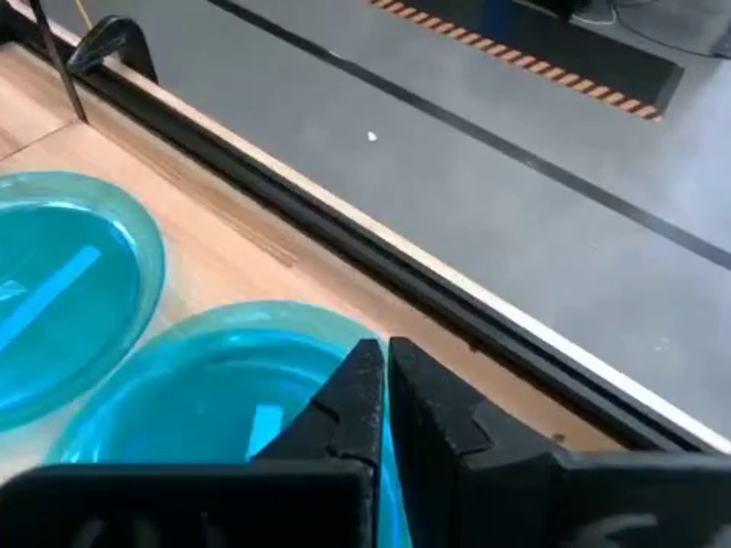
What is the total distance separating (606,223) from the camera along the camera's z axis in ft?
5.38

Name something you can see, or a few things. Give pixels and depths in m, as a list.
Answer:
- cyan plate [223,379]: 0.226 m

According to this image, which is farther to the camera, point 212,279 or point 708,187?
point 708,187

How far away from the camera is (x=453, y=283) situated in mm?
320

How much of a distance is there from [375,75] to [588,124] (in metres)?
0.84

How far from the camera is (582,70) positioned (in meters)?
2.12

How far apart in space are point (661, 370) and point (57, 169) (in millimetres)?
1478

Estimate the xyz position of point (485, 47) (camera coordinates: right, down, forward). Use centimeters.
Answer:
(51.0, -97.0, 214.4)

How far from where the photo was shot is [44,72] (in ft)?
1.36

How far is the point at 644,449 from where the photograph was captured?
278 millimetres

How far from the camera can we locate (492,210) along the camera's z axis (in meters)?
1.61

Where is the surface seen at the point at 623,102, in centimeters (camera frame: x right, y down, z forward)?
(103.2, -68.7, 203.0)

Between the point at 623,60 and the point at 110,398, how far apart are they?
8.382 feet

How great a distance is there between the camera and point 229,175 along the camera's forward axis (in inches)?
13.88

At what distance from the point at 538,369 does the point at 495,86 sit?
193.0 centimetres

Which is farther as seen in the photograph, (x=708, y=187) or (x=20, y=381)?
(x=708, y=187)

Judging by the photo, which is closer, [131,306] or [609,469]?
[609,469]

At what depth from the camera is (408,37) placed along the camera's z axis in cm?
212.7
